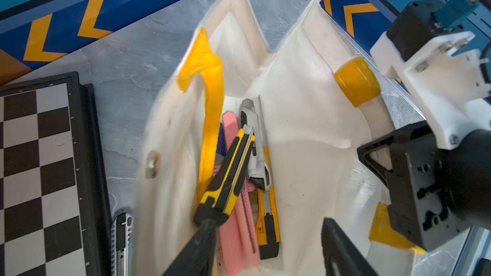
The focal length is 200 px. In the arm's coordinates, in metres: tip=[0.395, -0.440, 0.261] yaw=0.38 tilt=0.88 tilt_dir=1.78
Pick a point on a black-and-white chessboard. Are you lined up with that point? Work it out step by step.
Black-and-white chessboard: pixel (49, 202)
Spot straight below the gripper: (244, 215)
Gap right in the image ≈ -0.234 m
Gap up in the image ≈ 0.015 m
Image right, in the arm's axes = (cos(yaw), sin(yaw)) = (cos(0.38), sin(0.38)) = (0.929, 0.371)
Image up, in the arm's axes = (-sin(yaw), cos(yaw)) = (-0.371, 0.929)
Move = gap right × image right + gap up × image up = -0.234 × (0.929, 0.371) + 0.015 × (-0.371, 0.929) = (-0.223, -0.073) m
New position = tip + move = (0.395, -0.440) + (-0.223, -0.073) = (0.172, -0.513) m
Length of the move = √((-0.223)² + (-0.073)²) = 0.235 m
Lined up (within 0.02 m)? 0.235 ≥ 0.02, so no
